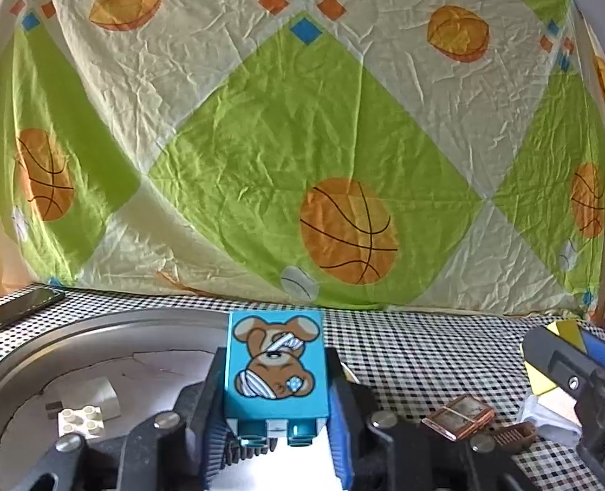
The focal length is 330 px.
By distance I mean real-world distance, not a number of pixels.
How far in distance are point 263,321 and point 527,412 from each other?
0.30 meters

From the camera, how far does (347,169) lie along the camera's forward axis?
0.47 meters

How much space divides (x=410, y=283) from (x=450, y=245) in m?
0.09

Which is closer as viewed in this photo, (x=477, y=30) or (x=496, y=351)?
(x=496, y=351)

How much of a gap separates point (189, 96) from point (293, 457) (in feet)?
1.54

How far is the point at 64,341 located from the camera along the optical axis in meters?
0.23

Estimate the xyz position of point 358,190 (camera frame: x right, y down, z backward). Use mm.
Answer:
(83, -81, -482)

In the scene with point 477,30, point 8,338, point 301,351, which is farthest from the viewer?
point 477,30

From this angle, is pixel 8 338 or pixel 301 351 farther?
pixel 8 338

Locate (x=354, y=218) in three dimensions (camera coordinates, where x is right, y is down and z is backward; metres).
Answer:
(0.077, -0.040, -0.489)

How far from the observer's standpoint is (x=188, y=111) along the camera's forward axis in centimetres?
43.8

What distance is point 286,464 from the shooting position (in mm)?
195

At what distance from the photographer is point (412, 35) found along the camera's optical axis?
44.6cm

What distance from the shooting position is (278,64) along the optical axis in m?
0.44

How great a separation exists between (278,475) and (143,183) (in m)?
0.45

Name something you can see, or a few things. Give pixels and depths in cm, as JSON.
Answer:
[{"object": "white studded block", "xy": [82, 421], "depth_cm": 15.4}, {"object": "patterned sheet", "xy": [285, 120], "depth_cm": 45.3}, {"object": "round metal tin", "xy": [14, 380], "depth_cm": 16.6}, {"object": "white cube", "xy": [98, 391], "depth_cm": 20.9}, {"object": "dark phone", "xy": [20, 307], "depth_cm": 36.3}]

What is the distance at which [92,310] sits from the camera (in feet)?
1.39

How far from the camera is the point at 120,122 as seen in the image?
0.43 meters
